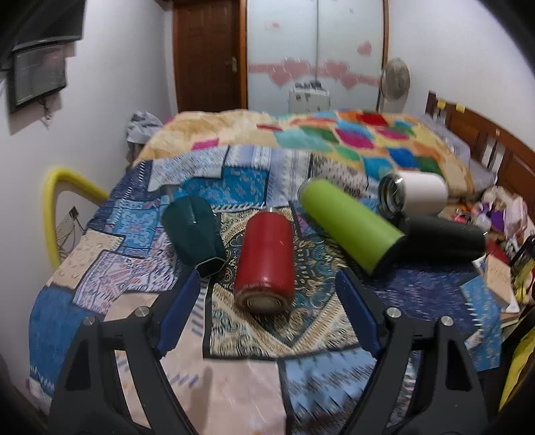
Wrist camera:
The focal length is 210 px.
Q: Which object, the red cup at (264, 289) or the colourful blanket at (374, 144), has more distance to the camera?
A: colourful blanket
